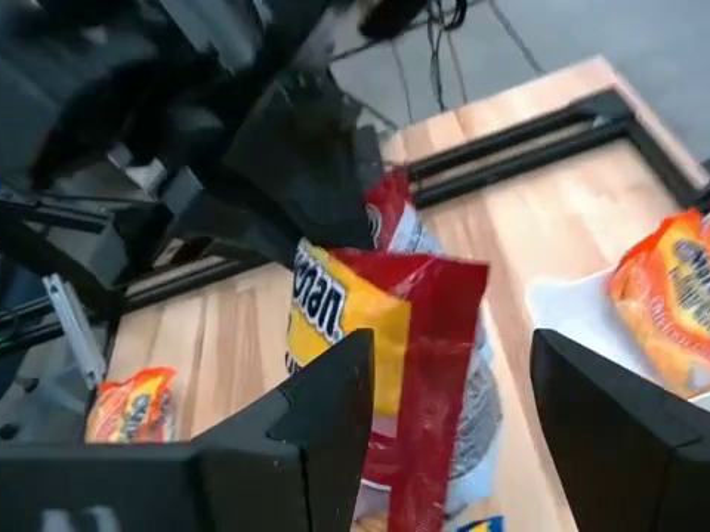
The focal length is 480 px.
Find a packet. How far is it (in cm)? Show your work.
Pixel: (132, 411)
Endpoints: (95, 405), (172, 405)
Size in the image = 172 - 95 = 77 px
Real size ~ 8.7 cm
Distance = focal length * real size / size in the image = 480 * 8.7 / 77 = 54.2 cm
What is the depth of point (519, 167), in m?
0.607
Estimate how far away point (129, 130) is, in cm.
16.2
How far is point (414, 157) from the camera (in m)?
0.689
